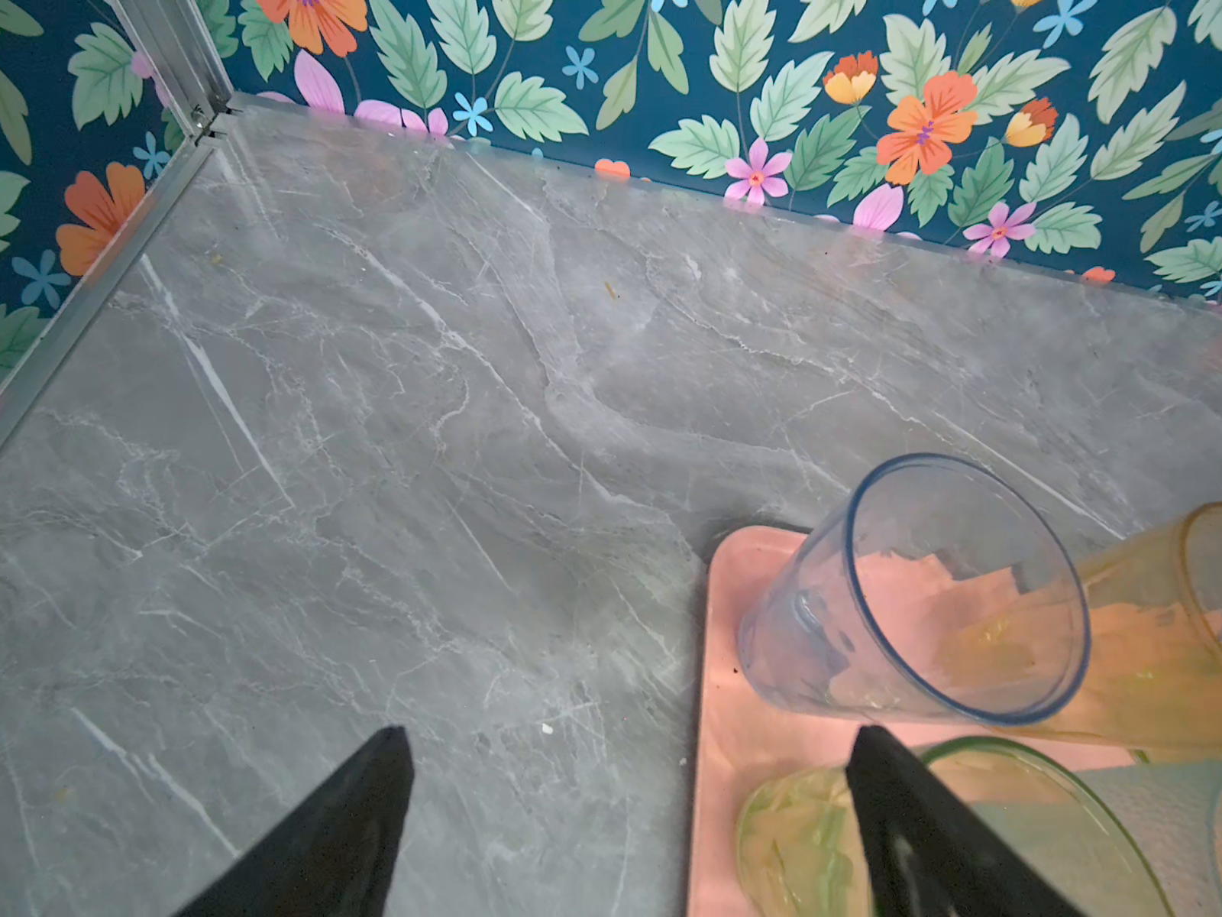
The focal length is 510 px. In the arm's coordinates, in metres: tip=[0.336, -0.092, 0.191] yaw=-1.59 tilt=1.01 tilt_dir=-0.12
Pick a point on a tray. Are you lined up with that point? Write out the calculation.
Tray: pixel (760, 743)
Going straight down, the gripper lands at: (567, 780)
Offset right in the image: about 0.098 m
Offset up in the image: about 0.015 m
Image right, in the arm's axes = (cos(yaw), sin(yaw)) = (cos(-1.59), sin(-1.59)) = (-0.019, -1.000)
Image up, in the arm's axes = (-sin(yaw), cos(yaw)) = (1.000, -0.019)
Move = offset right * image right + offset up * image up = 0.098 * (-0.019, -1.000) + 0.015 * (1.000, -0.019) = (0.013, -0.098) m
Target = tip + move = (0.336, -0.092) + (0.013, -0.098) = (0.349, -0.190) m
Distance to move = sqrt(0.013^2 + (-0.098)^2) = 0.099 m
Lined up (within 0.02 m)? 0.099 >= 0.02, so no
